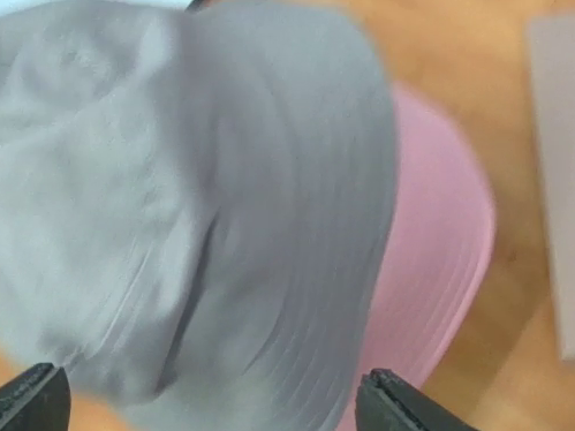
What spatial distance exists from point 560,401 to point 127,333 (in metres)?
0.293

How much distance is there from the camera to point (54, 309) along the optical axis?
0.231 meters

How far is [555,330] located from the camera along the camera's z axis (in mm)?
444

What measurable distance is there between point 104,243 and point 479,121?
340 mm

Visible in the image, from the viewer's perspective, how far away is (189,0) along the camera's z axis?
0.591 metres

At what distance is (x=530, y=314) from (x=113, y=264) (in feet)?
0.986

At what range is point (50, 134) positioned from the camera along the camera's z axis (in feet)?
0.748

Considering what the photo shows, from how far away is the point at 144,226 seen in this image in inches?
8.89

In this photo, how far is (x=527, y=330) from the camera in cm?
44.8

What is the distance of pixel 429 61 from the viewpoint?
0.536m

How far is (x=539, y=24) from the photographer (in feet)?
1.712

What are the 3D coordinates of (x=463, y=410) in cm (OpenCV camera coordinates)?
(10.2, 11.5, 43.8)

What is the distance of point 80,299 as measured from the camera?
0.751ft

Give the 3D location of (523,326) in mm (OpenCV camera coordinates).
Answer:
(138, 66, 449)

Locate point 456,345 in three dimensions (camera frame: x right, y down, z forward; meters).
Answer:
(0.101, 0.079, 0.454)

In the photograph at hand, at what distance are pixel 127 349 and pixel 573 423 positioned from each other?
293 mm
